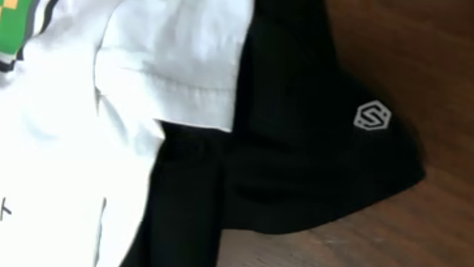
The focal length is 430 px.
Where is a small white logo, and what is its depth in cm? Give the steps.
Location: (374, 115)
Opposite edges: (356, 115), (391, 115)
Span in pixels = 391 - 356 = 35 px
True span ≈ 1.8 cm
Distance from the camera = focal length × true span / span in pixels = 430 × 1.8 / 35 = 22.1 cm
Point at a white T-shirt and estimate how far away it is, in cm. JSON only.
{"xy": [18, 137], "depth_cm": 22.7}
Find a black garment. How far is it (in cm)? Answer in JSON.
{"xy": [279, 177], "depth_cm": 22.0}
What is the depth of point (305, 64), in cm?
22.3
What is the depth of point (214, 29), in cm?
21.2
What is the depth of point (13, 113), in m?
0.225
